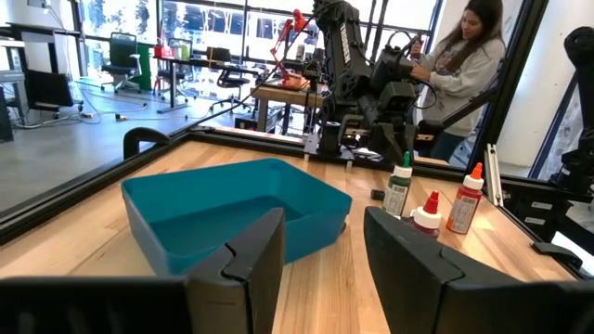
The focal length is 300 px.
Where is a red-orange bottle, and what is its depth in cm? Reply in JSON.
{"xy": [469, 196], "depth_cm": 47.5}
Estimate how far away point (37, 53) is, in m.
3.280
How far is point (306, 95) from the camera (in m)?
1.918
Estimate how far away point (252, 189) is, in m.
0.510
